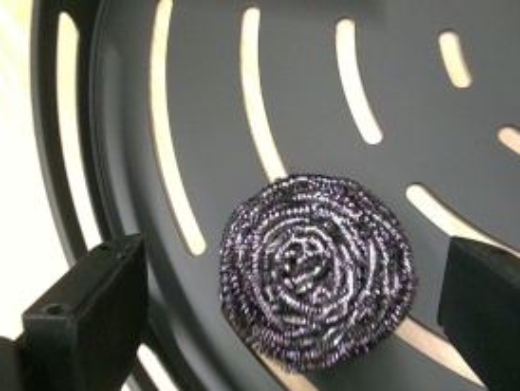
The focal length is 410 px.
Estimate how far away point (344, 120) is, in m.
0.16
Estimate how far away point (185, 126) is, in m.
0.17
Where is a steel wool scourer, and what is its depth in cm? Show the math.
Position in the image: (315, 268)
Edges: (232, 327), (394, 215)
Apparent span = sqrt((394 - 232)**2 + (327 - 215)**2) = 197 px
Actual span ~ 5.7 cm
Depth = focal length * actual span / apparent span = 410 * 5.7 / 197 = 11.9 cm
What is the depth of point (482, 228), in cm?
14.6
